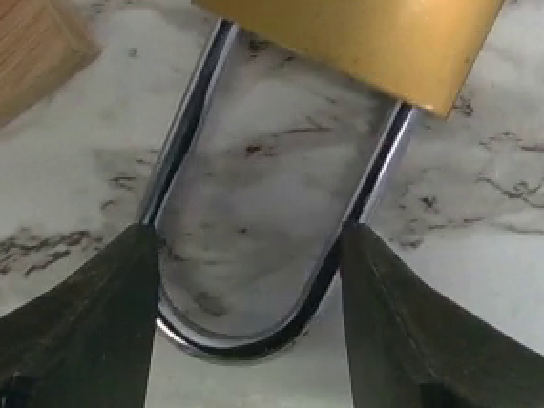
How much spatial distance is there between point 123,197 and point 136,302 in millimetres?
56

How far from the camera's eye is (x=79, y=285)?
111mm

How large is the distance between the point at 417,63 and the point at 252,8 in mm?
34

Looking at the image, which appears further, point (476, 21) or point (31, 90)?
point (31, 90)

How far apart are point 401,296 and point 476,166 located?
0.062m

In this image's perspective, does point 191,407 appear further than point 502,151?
Yes

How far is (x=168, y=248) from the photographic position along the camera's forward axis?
0.173 metres

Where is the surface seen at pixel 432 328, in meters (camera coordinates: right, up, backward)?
(0.019, -0.015, -0.092)

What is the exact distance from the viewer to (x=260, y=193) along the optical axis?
16.7 cm

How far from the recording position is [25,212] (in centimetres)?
18.0

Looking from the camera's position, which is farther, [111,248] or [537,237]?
[537,237]

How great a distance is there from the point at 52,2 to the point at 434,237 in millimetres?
97

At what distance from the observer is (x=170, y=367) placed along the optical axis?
177 millimetres

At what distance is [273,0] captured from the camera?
0.475 ft

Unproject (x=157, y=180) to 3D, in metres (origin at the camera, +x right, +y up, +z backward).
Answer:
(-0.026, 0.006, -0.170)

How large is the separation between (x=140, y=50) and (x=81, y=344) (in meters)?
0.094

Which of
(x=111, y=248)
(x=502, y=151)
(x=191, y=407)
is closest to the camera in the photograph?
(x=111, y=248)

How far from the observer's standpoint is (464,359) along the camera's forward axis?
0.082 m

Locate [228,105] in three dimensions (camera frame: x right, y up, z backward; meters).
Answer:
(-0.010, 0.022, -0.166)

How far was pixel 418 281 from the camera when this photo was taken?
11.0cm

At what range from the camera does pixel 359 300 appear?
10.4 centimetres

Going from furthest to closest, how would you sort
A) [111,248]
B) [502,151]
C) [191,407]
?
1. [191,407]
2. [502,151]
3. [111,248]

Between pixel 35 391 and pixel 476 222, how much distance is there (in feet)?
0.353
